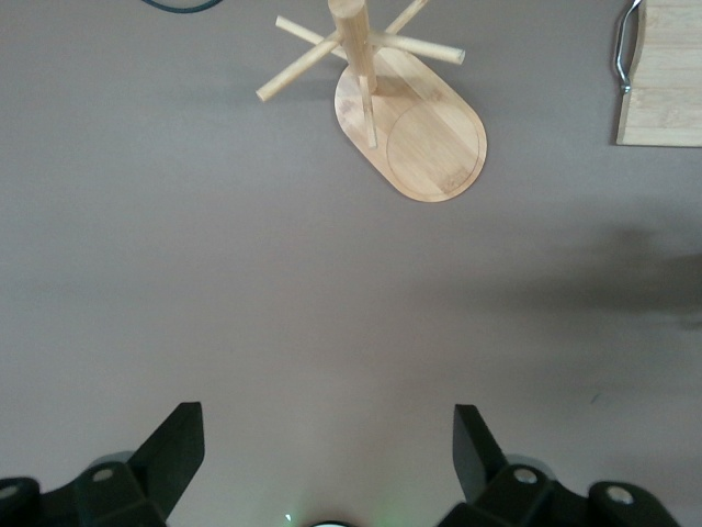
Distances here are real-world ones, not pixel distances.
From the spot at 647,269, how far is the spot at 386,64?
Approx. 0.445 m
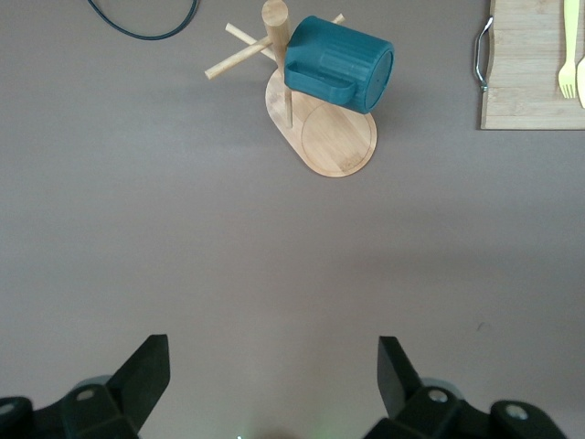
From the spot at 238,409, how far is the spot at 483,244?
Approx. 0.566 m
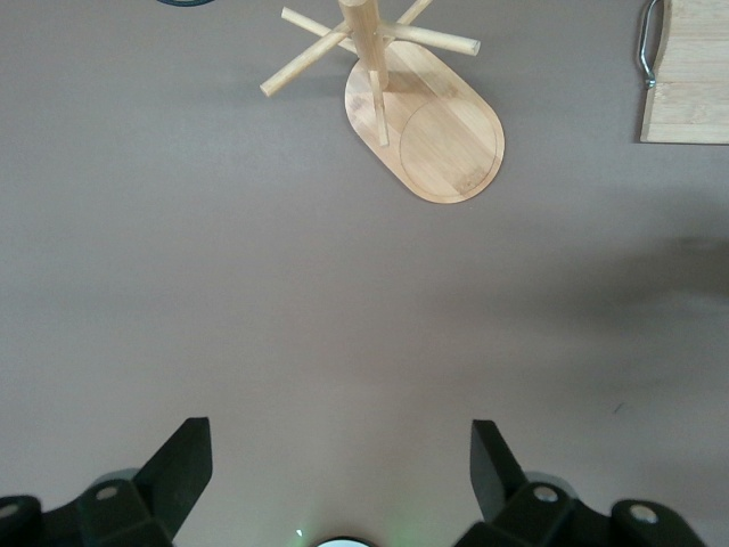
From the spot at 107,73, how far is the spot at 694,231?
Approx. 0.779 m
